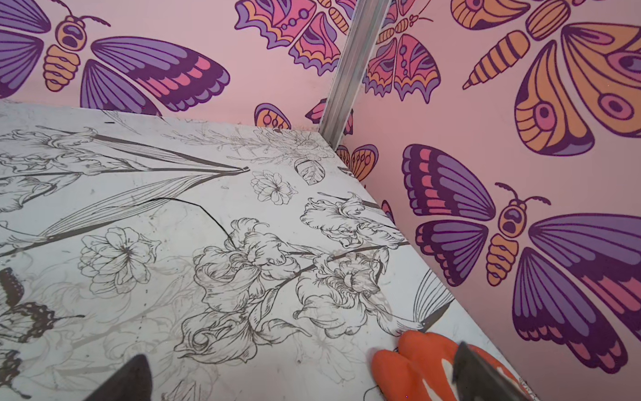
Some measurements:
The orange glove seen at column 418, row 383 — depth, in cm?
20.8
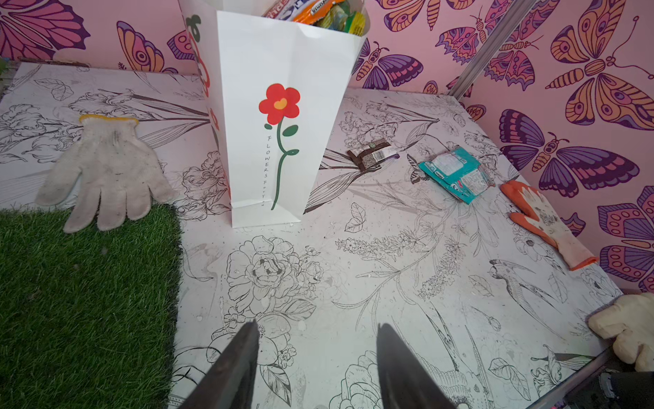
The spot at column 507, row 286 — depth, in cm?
46.2
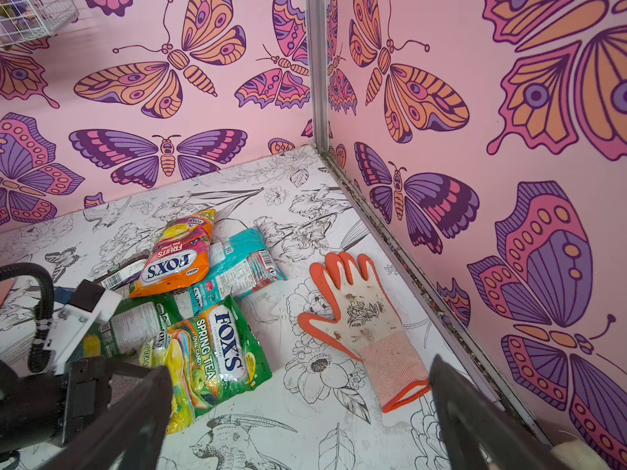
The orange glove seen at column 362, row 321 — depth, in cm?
37.4
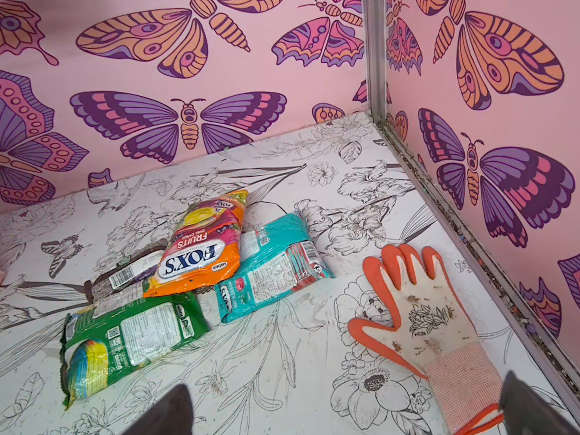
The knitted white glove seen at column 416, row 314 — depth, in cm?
35.6
